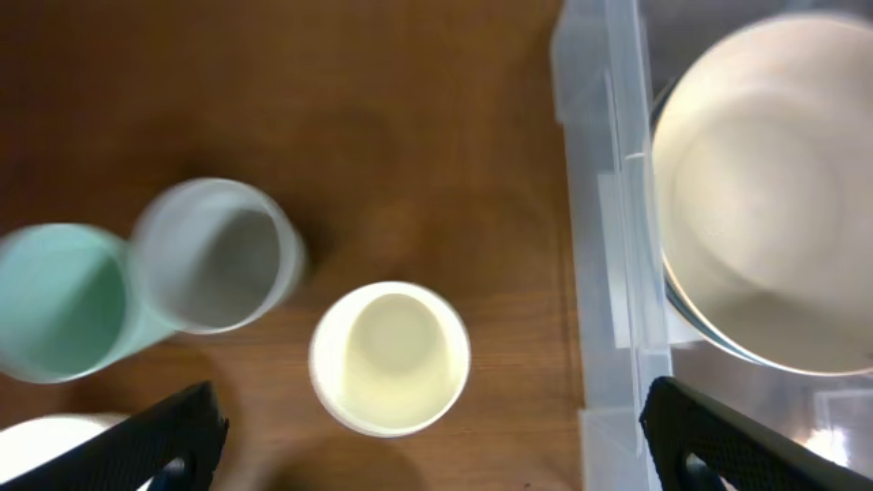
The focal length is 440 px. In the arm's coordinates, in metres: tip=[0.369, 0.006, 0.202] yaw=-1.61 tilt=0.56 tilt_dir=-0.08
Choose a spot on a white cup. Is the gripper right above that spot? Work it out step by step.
White cup: pixel (389, 348)
Spot straight below the gripper: (427, 327)
Gap right in the picture ≈ -0.026 m
Gap up in the picture ≈ -0.014 m
Picture right, in the arm's axes = (cos(yaw), sin(yaw)) = (cos(-1.61), sin(-1.61)) = (-0.039, -0.999)
Picture up, in the arm's axes = (-sin(yaw), cos(yaw)) = (0.999, -0.039)
Move = gap right × picture right + gap up × picture up = -0.026 × (-0.039, -0.999) + (-0.014) × (0.999, -0.039) = (-0.013, 0.027) m
Target = tip + move = (0.369, 0.006) + (-0.013, 0.027) = (0.356, 0.033) m
Distance to move = √((-0.013)² + 0.027²) = 0.030 m
Lined up (within 0.02 m)? 0.030 ≥ 0.02, so no
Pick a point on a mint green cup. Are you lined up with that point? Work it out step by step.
Mint green cup: pixel (77, 319)
Spot straight below the gripper: (427, 327)
Gap right in the picture ≈ -0.205 m
Gap up in the picture ≈ 0.006 m
Picture right, in the arm's axes = (cos(yaw), sin(yaw)) = (cos(-1.61), sin(-1.61)) = (-0.039, -0.999)
Picture up, in the arm's axes = (-sin(yaw), cos(yaw)) = (0.999, -0.039)
Move = gap right × picture right + gap up × picture up = -0.205 × (-0.039, -0.999) + 0.006 × (0.999, -0.039) = (0.014, 0.205) m
Target = tip + move = (0.369, 0.006) + (0.014, 0.205) = (0.383, 0.211) m
Distance to move = √(0.014² + 0.205²) = 0.205 m
Lined up (within 0.02 m)? 0.205 ≥ 0.02, so no
